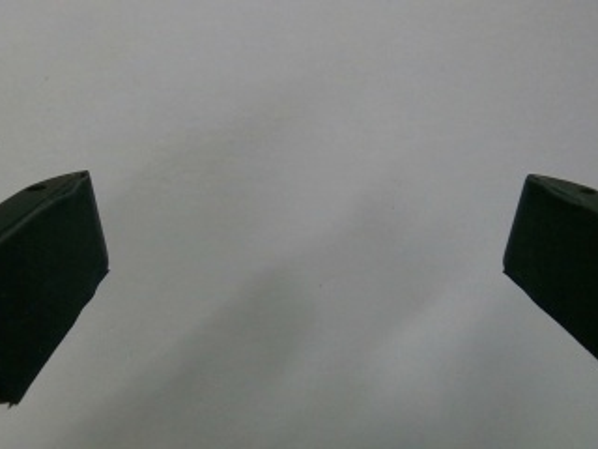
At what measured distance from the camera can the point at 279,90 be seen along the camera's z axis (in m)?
0.19

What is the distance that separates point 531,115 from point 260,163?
0.407ft

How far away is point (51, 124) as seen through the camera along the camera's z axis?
0.18 meters

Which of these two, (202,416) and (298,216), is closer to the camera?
(202,416)

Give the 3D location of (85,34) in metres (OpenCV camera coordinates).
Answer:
(-0.108, -0.096, 0.199)

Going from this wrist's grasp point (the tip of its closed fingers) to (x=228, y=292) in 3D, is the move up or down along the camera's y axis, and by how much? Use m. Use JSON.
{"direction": "down", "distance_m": 0.030}

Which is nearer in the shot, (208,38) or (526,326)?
(526,326)

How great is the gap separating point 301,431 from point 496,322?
3.11 inches

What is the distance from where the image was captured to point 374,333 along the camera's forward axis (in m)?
0.15

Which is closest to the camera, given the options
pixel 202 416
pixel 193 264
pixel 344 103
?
pixel 202 416

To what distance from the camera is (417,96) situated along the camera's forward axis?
0.19 m

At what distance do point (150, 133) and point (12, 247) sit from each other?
12.6 centimetres

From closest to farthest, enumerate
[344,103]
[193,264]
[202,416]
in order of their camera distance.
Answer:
[202,416], [193,264], [344,103]

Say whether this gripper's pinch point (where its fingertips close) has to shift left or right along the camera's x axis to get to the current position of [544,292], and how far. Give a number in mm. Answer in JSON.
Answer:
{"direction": "right", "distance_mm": 49}

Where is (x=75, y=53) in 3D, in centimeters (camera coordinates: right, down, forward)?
(-11.0, -8.4, 19.4)

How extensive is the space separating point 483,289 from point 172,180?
5.10 inches

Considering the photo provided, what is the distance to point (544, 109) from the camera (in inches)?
7.39

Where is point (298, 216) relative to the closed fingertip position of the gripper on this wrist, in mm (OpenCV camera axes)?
(-1, 1, 55)

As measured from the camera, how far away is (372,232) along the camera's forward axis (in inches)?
6.35

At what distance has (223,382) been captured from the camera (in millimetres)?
138

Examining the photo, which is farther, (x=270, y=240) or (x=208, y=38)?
(x=208, y=38)

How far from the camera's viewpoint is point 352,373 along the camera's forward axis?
141 millimetres

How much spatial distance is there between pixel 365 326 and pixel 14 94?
189 mm

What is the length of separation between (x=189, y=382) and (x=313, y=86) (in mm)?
136

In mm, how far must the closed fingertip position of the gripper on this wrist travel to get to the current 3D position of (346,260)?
55

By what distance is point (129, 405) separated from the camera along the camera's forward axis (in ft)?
0.44

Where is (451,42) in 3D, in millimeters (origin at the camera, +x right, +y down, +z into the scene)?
(75, -90, 203)
